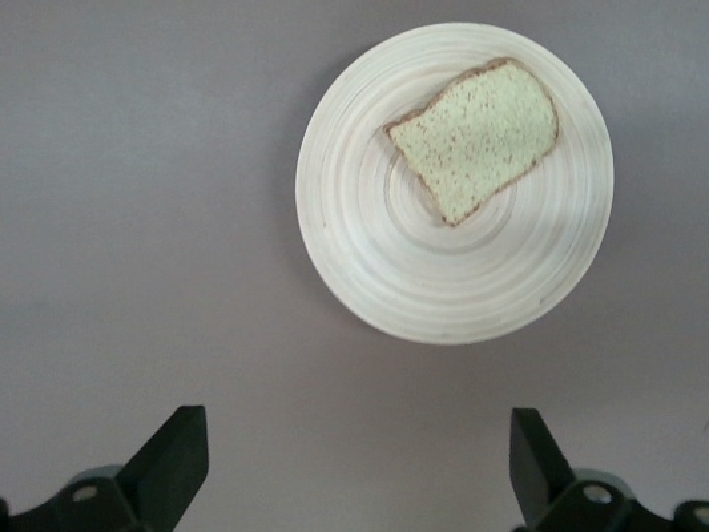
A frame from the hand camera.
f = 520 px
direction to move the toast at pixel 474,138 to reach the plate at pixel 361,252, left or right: left
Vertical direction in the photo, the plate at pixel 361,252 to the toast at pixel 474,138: up.
